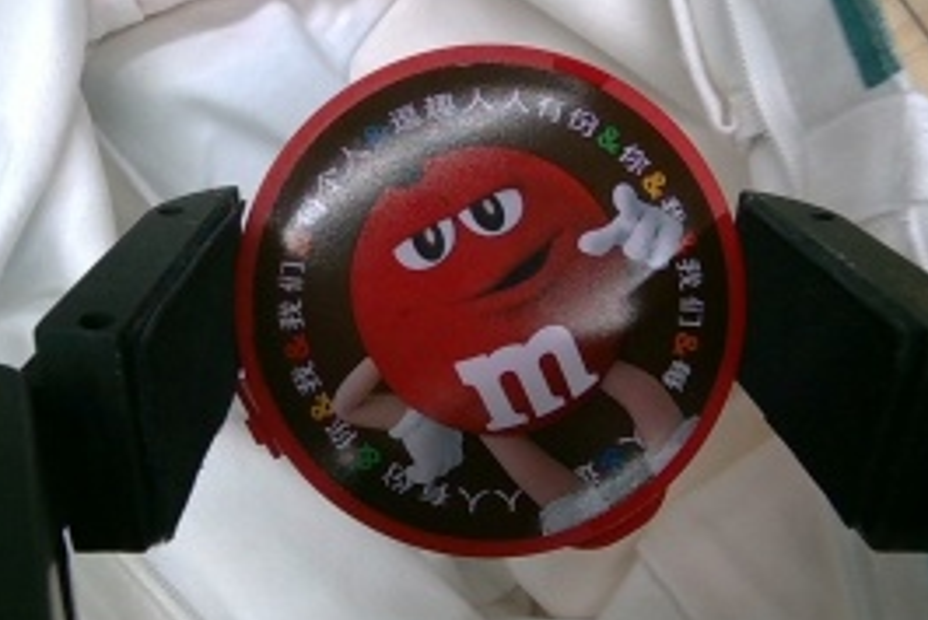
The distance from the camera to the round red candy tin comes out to 0.085 m.
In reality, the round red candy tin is 0.058 m wide.
